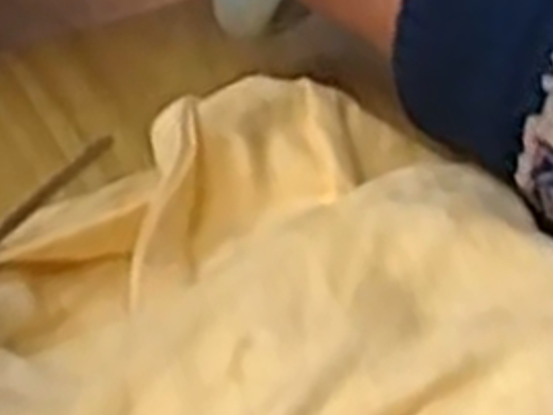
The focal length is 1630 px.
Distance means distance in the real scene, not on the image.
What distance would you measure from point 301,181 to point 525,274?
5.5cm

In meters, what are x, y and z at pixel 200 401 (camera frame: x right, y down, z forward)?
(-0.013, 0.032, 0.268)

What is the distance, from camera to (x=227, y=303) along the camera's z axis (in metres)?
0.281

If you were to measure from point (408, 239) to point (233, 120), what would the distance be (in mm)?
49

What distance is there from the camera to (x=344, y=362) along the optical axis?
0.873 ft

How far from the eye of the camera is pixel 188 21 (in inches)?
14.69

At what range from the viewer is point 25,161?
0.349 metres

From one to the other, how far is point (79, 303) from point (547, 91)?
9.9 cm

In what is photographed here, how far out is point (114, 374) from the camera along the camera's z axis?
0.272 metres

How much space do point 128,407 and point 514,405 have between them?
0.063m

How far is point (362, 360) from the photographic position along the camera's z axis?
0.267 metres

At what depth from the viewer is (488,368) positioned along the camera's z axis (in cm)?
26.7

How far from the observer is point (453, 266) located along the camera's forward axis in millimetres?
289

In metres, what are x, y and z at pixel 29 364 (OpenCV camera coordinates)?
(-0.044, 0.028, 0.289)

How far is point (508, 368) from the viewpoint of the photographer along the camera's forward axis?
0.878ft

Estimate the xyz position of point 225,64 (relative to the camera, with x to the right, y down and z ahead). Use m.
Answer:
(-0.011, -0.032, 0.362)
